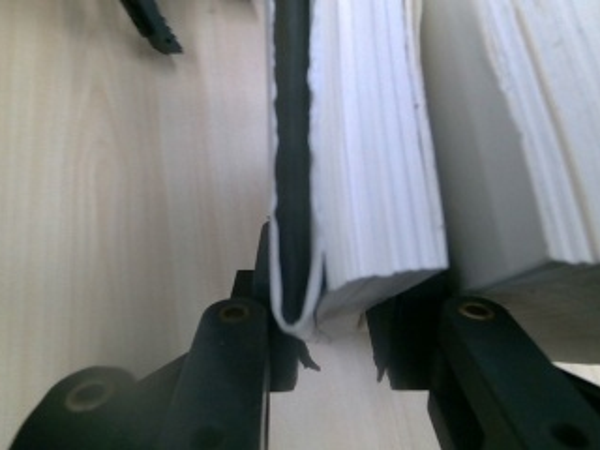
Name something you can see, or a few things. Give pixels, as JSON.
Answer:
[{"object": "thicker white book", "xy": [533, 169]}, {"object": "thinner book", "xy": [375, 169]}]

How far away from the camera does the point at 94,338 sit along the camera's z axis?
218mm

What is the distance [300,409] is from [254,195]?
130 mm

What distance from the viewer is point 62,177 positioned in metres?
0.237

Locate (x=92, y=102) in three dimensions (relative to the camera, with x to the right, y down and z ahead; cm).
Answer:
(-13.1, -7.7, 25.4)

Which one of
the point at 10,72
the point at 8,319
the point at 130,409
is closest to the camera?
the point at 130,409

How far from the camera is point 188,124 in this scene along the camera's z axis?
0.863 feet

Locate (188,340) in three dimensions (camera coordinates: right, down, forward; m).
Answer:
(-0.063, 0.065, 0.228)

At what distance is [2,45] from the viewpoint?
25.1 cm

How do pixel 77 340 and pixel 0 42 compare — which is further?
pixel 0 42

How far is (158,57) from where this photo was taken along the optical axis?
27.1 cm

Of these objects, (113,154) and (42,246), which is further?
(113,154)

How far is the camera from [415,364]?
0.082 m

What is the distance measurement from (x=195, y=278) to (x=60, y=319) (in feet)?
0.243

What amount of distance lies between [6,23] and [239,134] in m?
0.163

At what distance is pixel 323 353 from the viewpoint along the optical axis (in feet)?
0.792

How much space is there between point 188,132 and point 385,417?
0.212 meters

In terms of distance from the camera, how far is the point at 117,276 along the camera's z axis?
230 mm
